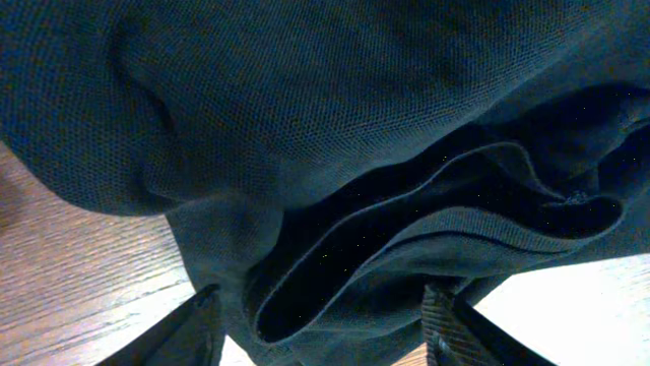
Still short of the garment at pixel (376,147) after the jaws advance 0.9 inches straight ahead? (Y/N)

N

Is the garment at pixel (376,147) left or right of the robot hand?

right

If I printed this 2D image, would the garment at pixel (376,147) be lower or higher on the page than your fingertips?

higher

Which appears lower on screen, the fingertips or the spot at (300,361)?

the spot at (300,361)

